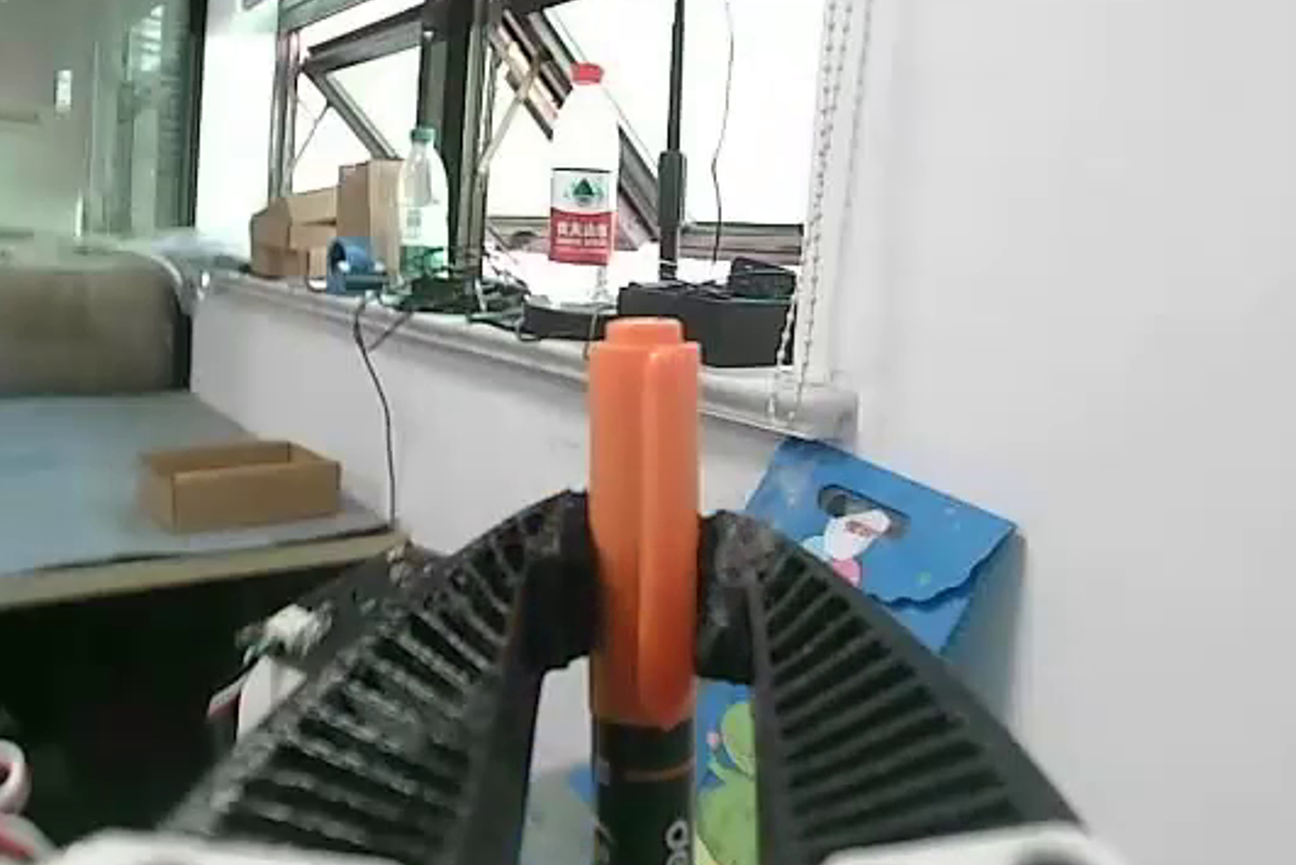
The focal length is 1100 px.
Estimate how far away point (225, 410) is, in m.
2.267
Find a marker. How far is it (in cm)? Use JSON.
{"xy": [644, 369], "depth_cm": 12.4}
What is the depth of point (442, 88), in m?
1.866
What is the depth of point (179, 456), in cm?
142.9
